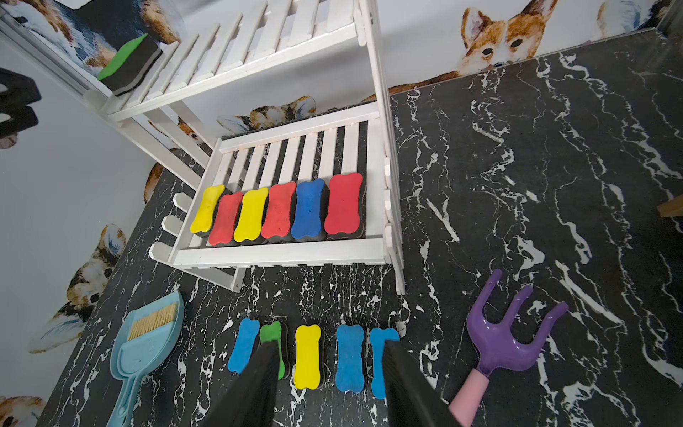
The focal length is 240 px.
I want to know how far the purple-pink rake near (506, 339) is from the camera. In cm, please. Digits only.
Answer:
26.8
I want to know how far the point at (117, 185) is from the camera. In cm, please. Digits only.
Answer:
68.3
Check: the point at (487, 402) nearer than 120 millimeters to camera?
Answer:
no
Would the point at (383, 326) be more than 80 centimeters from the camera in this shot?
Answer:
no
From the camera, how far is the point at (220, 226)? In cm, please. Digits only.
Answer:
30.5
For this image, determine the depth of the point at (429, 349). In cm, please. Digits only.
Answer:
29.7
